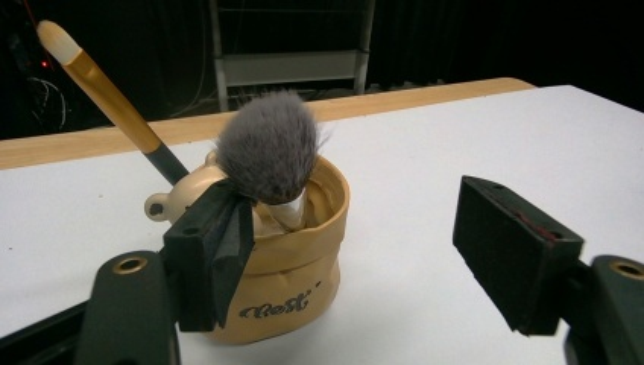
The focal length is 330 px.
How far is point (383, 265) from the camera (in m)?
0.219
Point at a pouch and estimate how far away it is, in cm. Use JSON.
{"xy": [284, 257], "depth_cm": 13.7}
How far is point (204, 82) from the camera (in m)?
1.690
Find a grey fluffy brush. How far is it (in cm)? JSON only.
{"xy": [269, 149], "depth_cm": 7.6}
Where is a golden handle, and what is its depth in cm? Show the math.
Position in the image: (114, 98)
Opposite edges: (40, 23), (181, 178)
Apparent span = √((181 − 40)² + (178 − 23)²) = 210 px
Physical span ≈ 5.9 cm
Depth = focal length × physical span ÷ apparent span = 330 × 5.9 ÷ 210 = 9.3 cm
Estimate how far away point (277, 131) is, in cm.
7.7
